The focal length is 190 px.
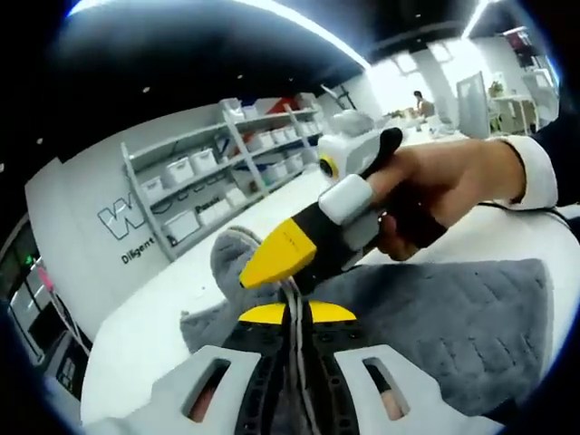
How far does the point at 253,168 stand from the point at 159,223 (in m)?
1.501

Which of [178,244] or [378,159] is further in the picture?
[178,244]

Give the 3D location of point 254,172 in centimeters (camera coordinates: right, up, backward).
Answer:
(-55.0, 62.5, -261.3)

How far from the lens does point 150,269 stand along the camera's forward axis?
1.834 meters

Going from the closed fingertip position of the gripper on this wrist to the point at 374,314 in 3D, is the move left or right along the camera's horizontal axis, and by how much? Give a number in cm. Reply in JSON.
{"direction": "right", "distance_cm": 7.1}

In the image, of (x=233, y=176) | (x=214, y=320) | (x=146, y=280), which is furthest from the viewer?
(x=233, y=176)

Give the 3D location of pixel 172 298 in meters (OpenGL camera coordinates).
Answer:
(-0.305, -0.206, -0.384)

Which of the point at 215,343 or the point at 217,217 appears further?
the point at 217,217

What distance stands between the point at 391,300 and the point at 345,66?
5.778 m

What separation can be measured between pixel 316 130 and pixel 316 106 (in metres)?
1.238

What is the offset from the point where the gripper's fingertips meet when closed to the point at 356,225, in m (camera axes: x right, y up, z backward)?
(0.050, 0.044, -0.014)

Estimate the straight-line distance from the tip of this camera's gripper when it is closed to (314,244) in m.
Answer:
0.037

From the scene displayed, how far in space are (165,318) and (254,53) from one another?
344.8 centimetres

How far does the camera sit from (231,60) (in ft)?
6.904

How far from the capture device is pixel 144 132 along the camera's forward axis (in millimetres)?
1964

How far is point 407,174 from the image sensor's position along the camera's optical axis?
0.142 meters

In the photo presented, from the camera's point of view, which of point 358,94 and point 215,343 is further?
point 358,94

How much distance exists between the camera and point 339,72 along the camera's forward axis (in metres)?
4.137

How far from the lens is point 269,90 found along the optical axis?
368.5 cm

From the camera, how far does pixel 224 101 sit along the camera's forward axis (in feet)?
8.041

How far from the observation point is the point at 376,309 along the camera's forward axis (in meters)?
0.139

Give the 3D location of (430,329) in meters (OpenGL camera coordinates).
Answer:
(0.098, -0.080, -0.092)

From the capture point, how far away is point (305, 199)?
67.8 cm

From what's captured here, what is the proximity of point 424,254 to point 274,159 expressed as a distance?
386.3 cm

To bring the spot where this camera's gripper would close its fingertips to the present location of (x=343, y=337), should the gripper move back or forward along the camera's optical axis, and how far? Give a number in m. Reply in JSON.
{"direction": "back", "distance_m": 0.051}

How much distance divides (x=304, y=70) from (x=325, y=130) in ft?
6.051

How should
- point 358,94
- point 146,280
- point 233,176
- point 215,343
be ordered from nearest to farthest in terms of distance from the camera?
point 215,343 < point 146,280 < point 233,176 < point 358,94
